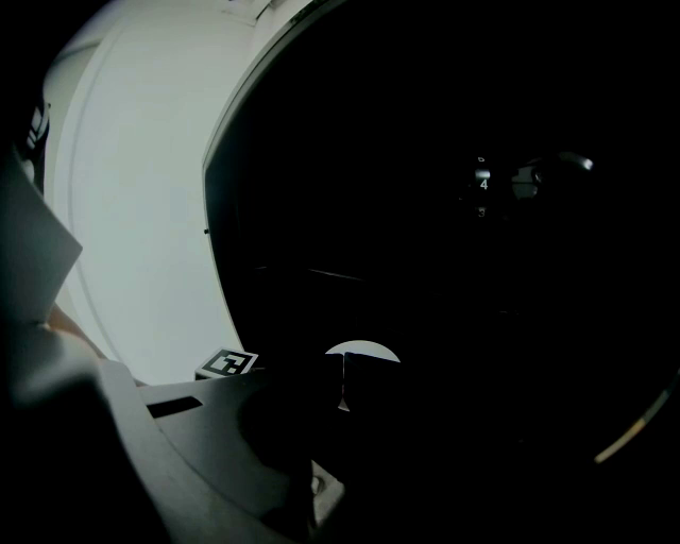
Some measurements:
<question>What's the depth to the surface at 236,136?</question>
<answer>It's about 10.1 cm away.</answer>
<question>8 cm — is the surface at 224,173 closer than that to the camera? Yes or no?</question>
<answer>no</answer>
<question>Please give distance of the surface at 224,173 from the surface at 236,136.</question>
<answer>My estimate is 8.5 cm.</answer>
